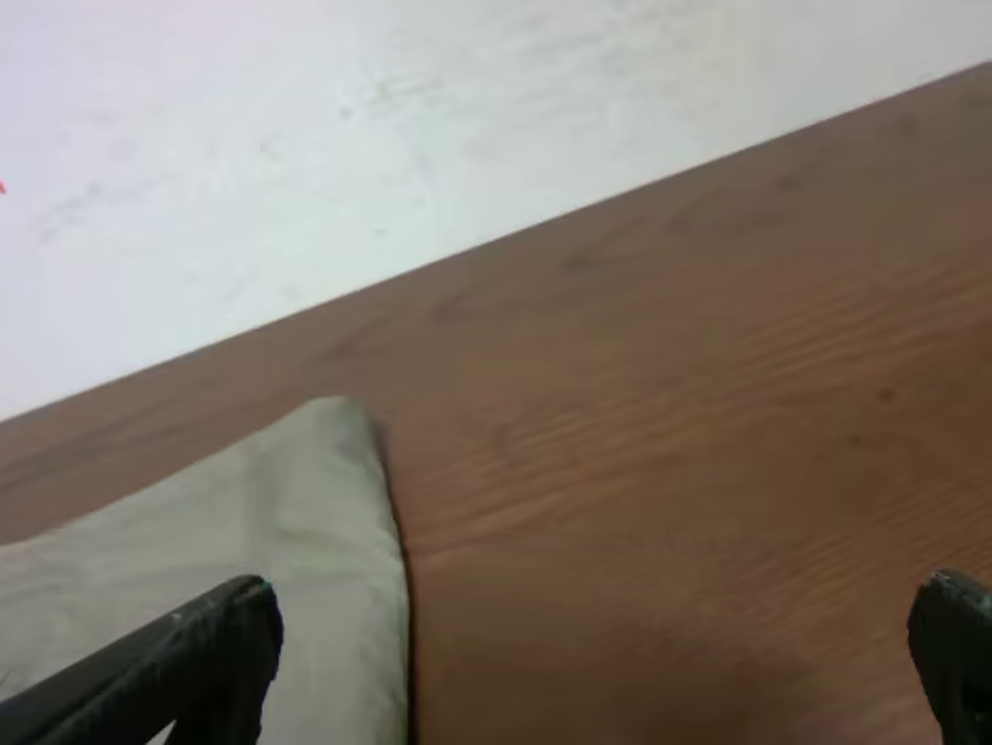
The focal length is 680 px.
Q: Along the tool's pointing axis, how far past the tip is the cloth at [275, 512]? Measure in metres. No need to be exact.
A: 0.20 m
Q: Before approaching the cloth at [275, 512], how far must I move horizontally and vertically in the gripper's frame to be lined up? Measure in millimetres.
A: 160 mm left, 139 mm down
